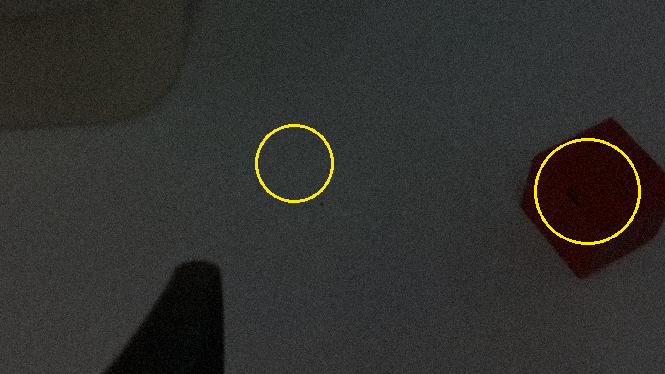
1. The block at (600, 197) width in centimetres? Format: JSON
{"estimate_cm": 6.5}
